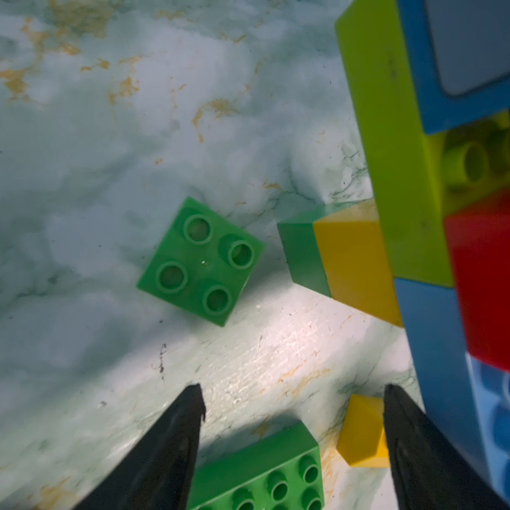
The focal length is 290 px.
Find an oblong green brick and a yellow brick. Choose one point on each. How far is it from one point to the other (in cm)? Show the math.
Oblong green brick: pixel (262, 473), depth ≈ 12.8 cm
Yellow brick: pixel (351, 264), depth ≈ 9.8 cm
Difference in the image plane ≈ 9.7 cm
Depth difference = 12.8 - 9.8 = 3.0 cm
Distance = √(difference in the image plane² + depth difference²) = √(9.7² + 3.0²) = 10.2 cm
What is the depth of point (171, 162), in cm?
12.5
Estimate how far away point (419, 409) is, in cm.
8.0
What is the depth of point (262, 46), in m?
0.14
